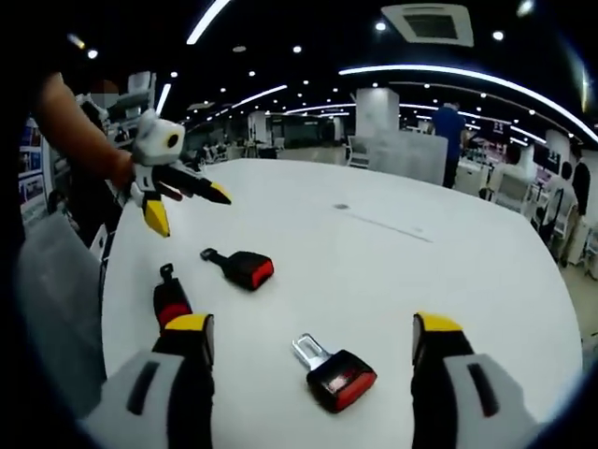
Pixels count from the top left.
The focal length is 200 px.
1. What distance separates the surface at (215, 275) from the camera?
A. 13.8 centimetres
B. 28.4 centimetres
B
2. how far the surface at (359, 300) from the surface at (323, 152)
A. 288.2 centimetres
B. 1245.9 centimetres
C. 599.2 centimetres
C
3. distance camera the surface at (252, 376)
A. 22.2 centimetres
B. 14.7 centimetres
B
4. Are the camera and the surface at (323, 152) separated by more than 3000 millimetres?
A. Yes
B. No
A
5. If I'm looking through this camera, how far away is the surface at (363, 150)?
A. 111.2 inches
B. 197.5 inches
A
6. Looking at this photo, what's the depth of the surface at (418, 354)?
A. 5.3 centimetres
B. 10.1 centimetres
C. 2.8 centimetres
B
